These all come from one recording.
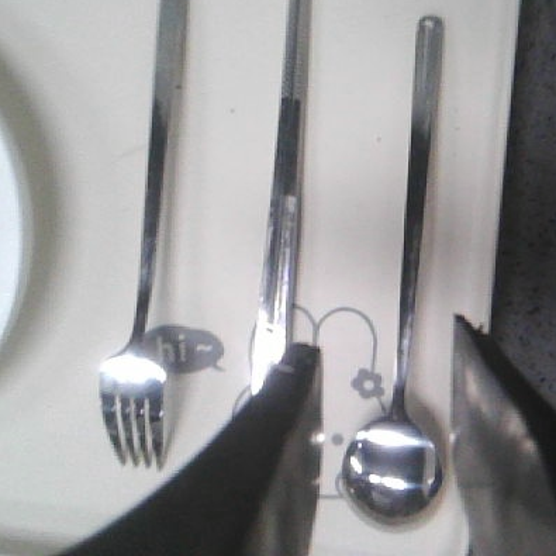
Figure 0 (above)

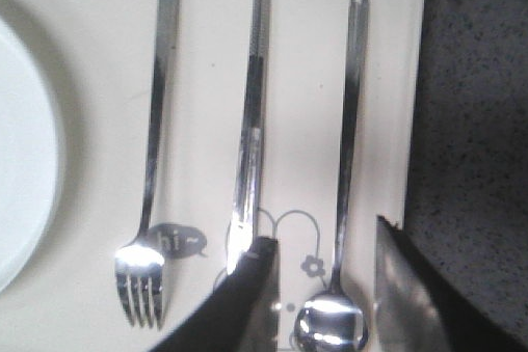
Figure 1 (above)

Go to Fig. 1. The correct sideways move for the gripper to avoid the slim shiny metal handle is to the left.
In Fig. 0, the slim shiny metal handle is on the right.
